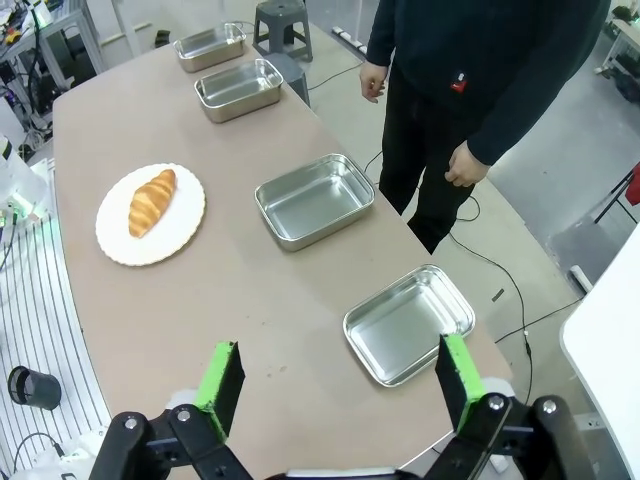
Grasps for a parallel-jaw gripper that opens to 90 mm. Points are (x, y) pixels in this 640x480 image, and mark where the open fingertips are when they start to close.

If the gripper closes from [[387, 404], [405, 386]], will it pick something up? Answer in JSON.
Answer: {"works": false, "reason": "slips"}

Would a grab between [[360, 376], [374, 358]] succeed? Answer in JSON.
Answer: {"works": true}

